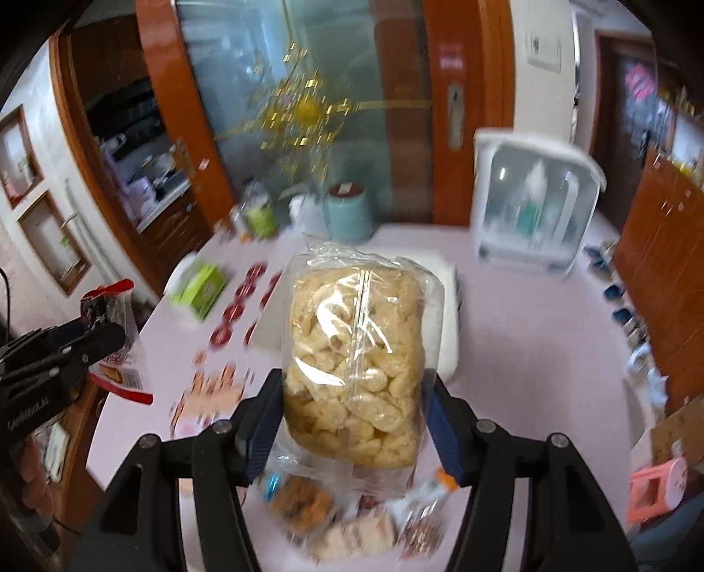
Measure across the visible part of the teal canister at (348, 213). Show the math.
Real size: about 11.3 cm
Opposite edges: (324, 217), (370, 210)
Size in the image = sqrt((370 - 324)^2 + (217 - 210)^2) = 47 px
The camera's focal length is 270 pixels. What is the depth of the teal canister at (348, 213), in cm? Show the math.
Distance = focal length * real size / size in the image = 270 * 11.3 / 47 = 64.9 cm
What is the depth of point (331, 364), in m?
0.099
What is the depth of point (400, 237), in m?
0.665
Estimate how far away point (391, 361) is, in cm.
9.5
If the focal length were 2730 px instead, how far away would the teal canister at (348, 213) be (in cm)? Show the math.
Distance = focal length * real size / size in the image = 2730 * 11.3 / 47 = 656.4 cm
